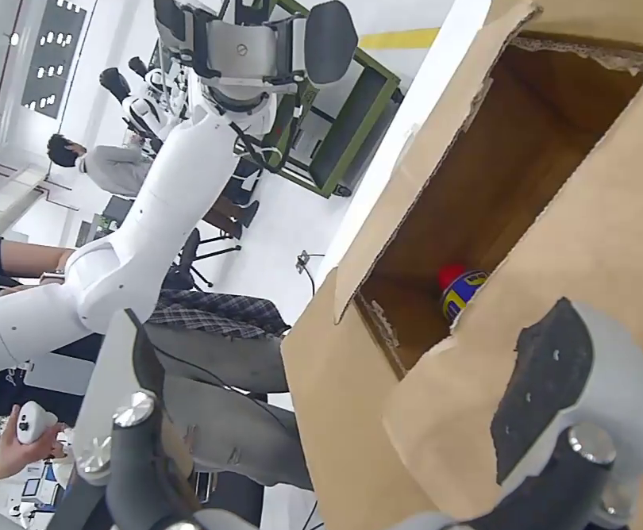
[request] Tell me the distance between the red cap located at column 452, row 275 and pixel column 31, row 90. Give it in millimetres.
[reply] Estimated: 6940 millimetres.
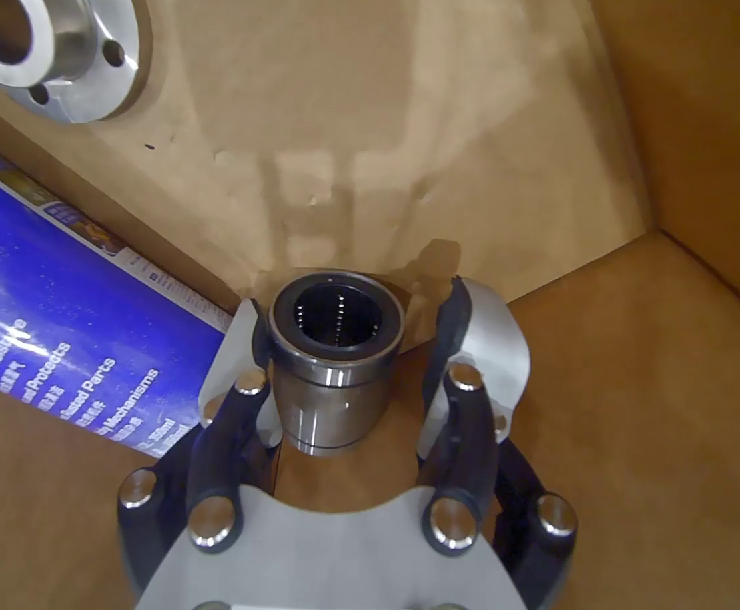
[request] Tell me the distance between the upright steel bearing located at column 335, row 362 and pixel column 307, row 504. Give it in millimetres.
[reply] Estimated: 95 millimetres.
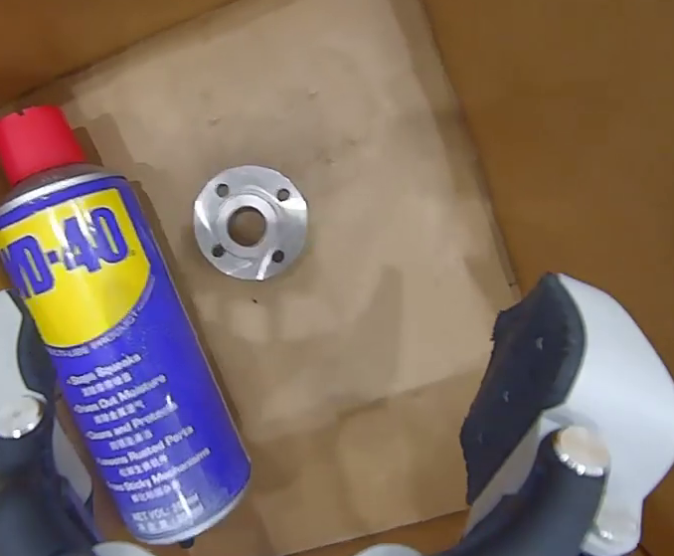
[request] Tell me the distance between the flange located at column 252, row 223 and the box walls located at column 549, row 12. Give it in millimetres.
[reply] Estimated: 152 millimetres.
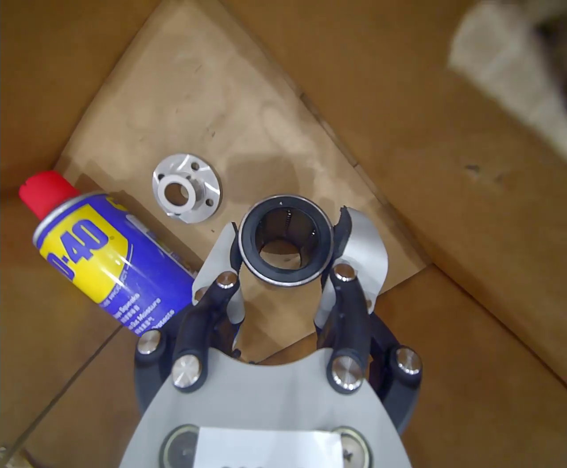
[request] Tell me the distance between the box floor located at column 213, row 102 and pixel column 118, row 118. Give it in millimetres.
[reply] Estimated: 80 millimetres.
